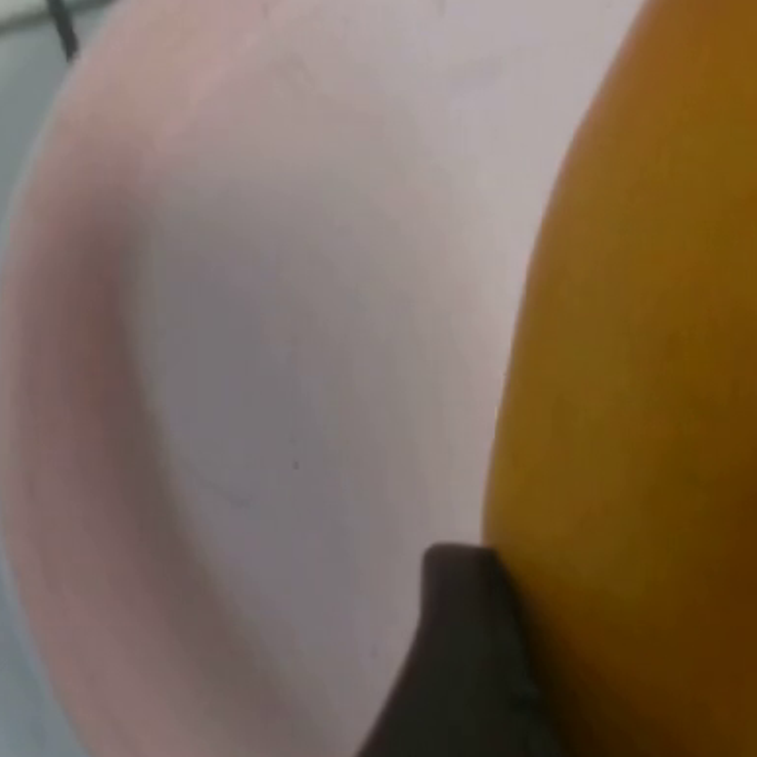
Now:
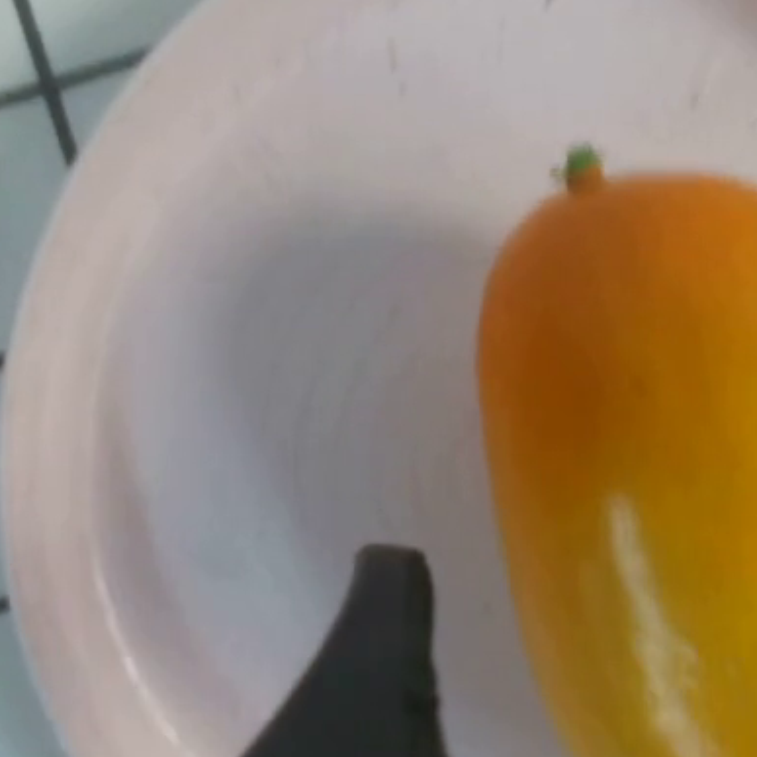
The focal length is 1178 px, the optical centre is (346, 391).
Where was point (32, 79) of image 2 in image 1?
[42, 4]
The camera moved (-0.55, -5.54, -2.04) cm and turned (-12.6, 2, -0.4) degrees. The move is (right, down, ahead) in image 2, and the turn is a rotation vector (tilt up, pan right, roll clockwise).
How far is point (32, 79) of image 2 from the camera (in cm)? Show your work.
In image 1: (42, 4)
Lens distortion: small
Corrected for the turn = (42, 4) rotated by (12.6, -2, 0.4) degrees = (-34, -320)
Shift in y = -320 - 79 = -399 px
Pixels from centre = -320 - 391 = -711 px
Depth = (focal length * move down - pixels from centre * move ahead) / shift = (1178 * (-5.54) - (-711) * (-2.04)) / (-399) = (-6526.12 - 1450.44) / (-399) = -7976.56 / (-399) = 20.0 cm
